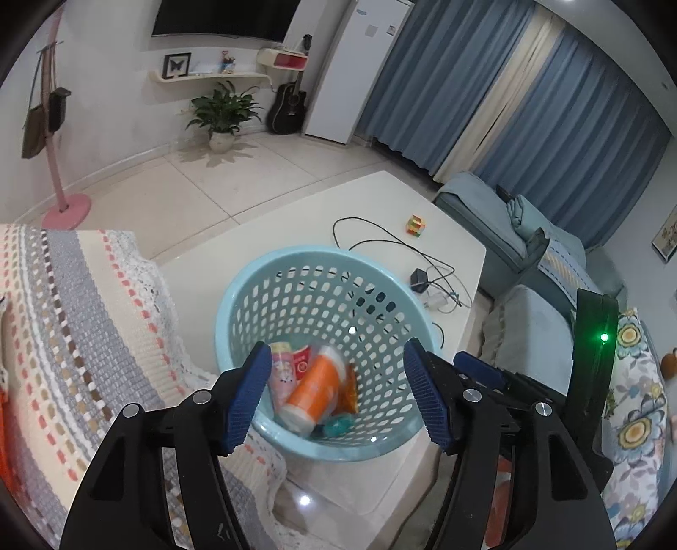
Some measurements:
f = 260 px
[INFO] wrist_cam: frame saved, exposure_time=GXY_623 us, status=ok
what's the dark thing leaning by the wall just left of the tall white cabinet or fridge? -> It's a black guitar.
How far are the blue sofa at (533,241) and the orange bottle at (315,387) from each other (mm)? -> roughly 1623 millimetres
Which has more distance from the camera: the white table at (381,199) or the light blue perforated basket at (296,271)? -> the white table
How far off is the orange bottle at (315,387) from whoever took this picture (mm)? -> roughly 322 millimetres
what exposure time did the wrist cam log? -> GXY_623 us
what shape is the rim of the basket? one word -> Round
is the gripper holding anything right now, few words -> No, nothing between the fingers
